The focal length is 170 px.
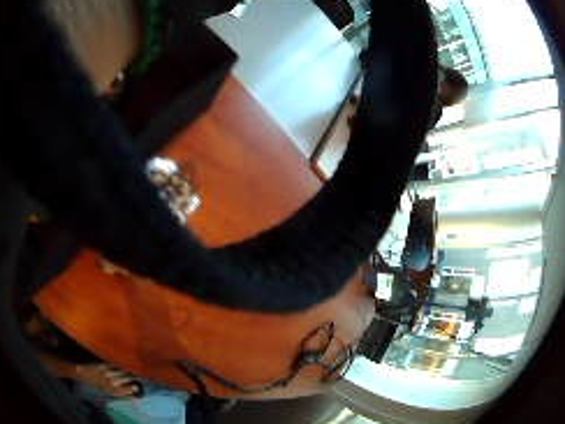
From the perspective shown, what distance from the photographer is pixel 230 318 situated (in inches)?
12.39

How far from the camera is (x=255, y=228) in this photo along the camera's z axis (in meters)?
0.331

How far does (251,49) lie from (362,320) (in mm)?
1048

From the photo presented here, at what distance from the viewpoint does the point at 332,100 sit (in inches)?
17.86

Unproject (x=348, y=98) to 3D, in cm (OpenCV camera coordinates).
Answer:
(23.4, -37.5, 49.6)

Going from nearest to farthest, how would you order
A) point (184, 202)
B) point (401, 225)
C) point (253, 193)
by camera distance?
point (184, 202)
point (253, 193)
point (401, 225)

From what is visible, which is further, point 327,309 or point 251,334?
point 327,309

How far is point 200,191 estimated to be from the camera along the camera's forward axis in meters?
0.262

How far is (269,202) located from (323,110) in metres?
0.310

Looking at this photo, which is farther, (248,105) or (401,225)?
(401,225)

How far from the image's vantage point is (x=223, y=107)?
275mm

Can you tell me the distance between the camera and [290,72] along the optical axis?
359 millimetres

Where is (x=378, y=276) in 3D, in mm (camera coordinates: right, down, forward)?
(406, 285, 683)

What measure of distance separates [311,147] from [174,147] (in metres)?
0.304

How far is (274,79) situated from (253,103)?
3.80 inches

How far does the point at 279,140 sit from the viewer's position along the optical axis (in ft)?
1.146

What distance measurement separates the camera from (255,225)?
330 mm

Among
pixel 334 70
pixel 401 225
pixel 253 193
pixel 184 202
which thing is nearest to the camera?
pixel 184 202

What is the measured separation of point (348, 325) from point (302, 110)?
2.517ft

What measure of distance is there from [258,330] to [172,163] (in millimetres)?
382

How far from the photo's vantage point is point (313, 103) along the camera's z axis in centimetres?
40.8

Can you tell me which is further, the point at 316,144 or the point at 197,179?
the point at 316,144

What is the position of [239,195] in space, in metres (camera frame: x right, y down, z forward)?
(-0.076, -0.028, 0.305)
